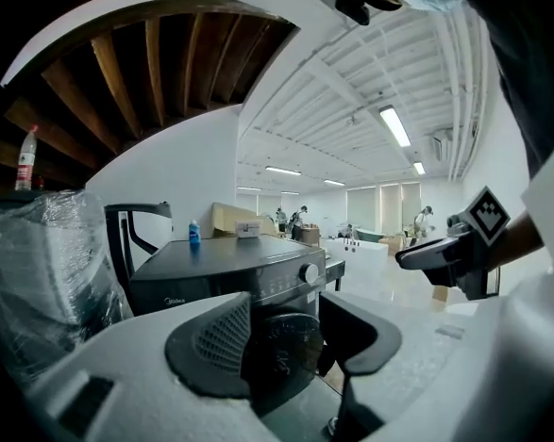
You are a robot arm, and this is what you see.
**I'd like to know the distance between the control knob near [311, 274] and the point at [291, 302]. (in feet)**
0.4 feet

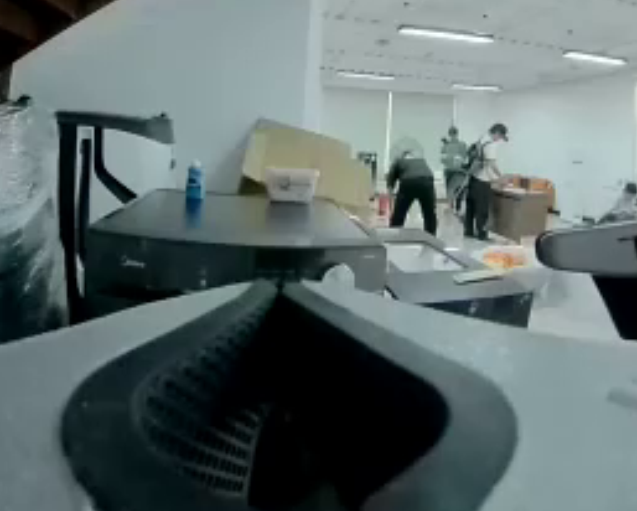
**I'd like to know the distance between the dark washing machine near [221, 231] and the point at [546, 249]. (in feet)**
2.1 feet

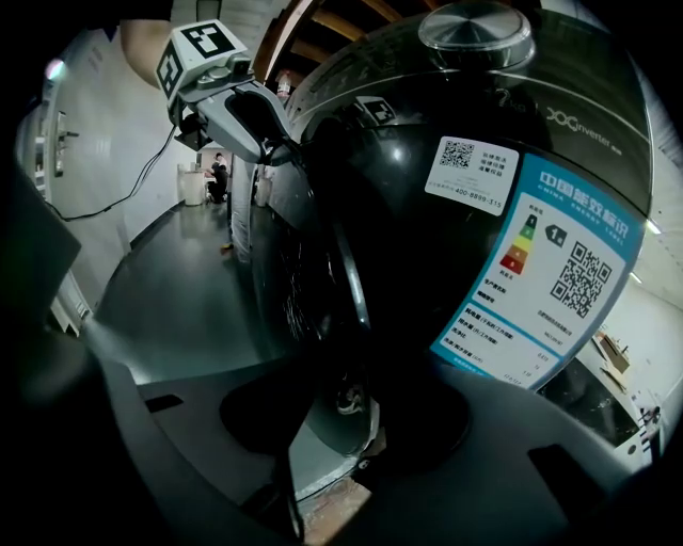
**I'd like to know the distance between the point at [233, 142] and the point at [464, 336]. (in feet)**
0.8 feet

